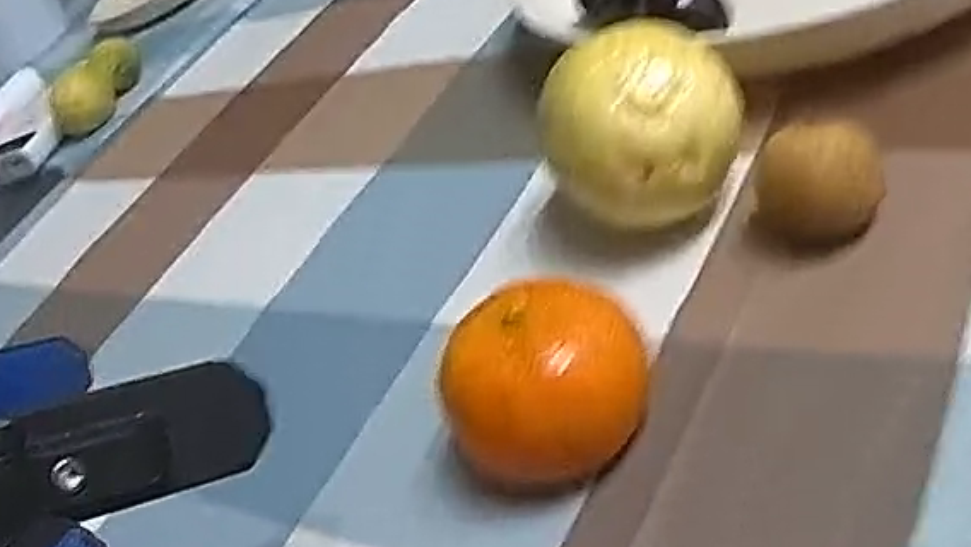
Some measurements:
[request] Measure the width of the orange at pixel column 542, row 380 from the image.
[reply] about 40 mm
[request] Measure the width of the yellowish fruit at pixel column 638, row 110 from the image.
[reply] about 47 mm
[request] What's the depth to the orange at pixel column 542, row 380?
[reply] about 191 mm
